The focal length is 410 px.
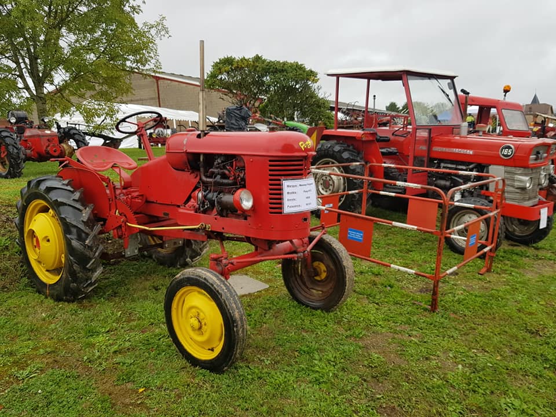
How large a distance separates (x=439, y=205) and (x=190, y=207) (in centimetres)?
520

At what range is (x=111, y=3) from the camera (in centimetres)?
1170

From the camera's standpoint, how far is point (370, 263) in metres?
4.79

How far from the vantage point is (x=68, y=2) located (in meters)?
11.2

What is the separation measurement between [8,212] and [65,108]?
8.76m

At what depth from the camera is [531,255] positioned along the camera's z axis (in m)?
5.25

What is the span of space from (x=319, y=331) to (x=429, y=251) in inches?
105

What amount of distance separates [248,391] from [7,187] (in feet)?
21.8

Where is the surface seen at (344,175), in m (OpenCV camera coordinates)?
(0.76, -0.37, 4.71)

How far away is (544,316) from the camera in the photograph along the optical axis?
11.8 feet

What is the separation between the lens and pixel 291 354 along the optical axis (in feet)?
9.51

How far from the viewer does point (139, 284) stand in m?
3.99

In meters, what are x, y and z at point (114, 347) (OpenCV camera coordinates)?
(-1.15, 0.98, 2.92)

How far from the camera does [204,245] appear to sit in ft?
14.5

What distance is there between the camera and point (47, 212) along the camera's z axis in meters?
3.71

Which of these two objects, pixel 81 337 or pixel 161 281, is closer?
pixel 81 337

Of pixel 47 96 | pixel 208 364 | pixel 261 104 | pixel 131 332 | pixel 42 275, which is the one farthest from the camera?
pixel 261 104

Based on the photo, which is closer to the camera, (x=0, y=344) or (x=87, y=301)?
(x=0, y=344)

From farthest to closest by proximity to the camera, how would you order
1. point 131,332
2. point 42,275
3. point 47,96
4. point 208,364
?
point 47,96 → point 42,275 → point 131,332 → point 208,364

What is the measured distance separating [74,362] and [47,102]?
11817mm

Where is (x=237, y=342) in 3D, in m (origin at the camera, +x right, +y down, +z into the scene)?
(-0.24, 0.81, 2.49)

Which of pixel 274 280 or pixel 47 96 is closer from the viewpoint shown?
pixel 274 280

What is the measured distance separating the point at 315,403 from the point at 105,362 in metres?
1.42
